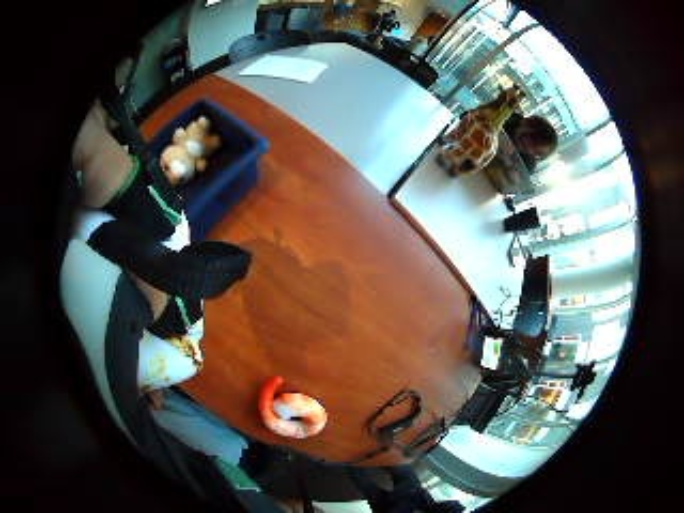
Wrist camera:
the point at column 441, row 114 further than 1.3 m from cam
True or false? false
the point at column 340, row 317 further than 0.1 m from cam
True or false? true
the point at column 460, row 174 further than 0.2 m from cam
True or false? true
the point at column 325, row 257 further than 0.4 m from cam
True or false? false
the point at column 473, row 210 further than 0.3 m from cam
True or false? true
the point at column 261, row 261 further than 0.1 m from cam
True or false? true
